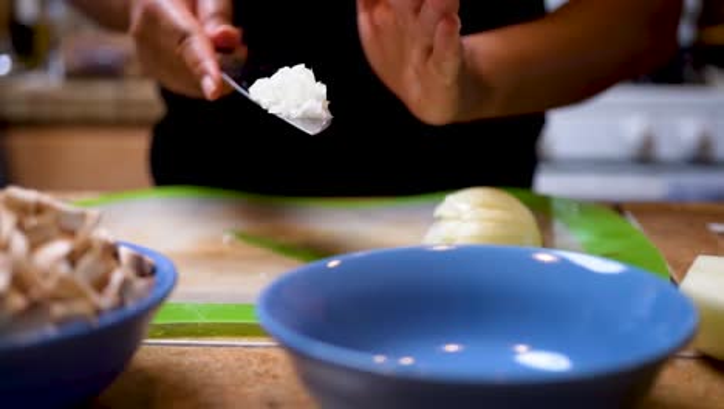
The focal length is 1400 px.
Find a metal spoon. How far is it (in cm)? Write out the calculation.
Pixel: (243, 89)
Edge pixels: (218, 61), (319, 132)
Apparent span = √((319 − 218)² + (132 − 61)²) = 123 px
Real span ≈ 8.5 cm
Depth = focal length × real span / apparent span = 1400 × 8.5 / 123 = 96.7 cm
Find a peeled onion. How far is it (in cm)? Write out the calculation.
Pixel: (483, 219)
Edge pixels: (435, 217), (537, 223)
Apparent span = √((537 − 435)² + (223 − 217)²) = 102 px
Real span ≈ 6.8 cm
Depth = focal length × real span / apparent span = 1400 × 6.8 / 102 = 93.3 cm
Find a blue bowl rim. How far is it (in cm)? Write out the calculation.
Pixel: (449, 377)
Edge pixels: (263, 327), (693, 333)
Apparent span = √((693 − 263)² + (333 − 327)²) = 430 px
Real span ≈ 19.2 cm
Depth = focal length × real span / apparent span = 1400 × 19.2 / 430 = 62.5 cm
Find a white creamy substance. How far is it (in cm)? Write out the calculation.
Pixel: (293, 93)
Edge pixels: (251, 85), (328, 103)
Apparent span = √((328 − 251)² + (103 − 85)²) = 79 px
Real span ≈ 4.8 cm
Depth = focal length × real span / apparent span = 1400 × 4.8 / 79 = 85.1 cm
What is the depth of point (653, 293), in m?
0.684
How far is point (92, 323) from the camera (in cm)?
64.3
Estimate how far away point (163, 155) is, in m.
1.173
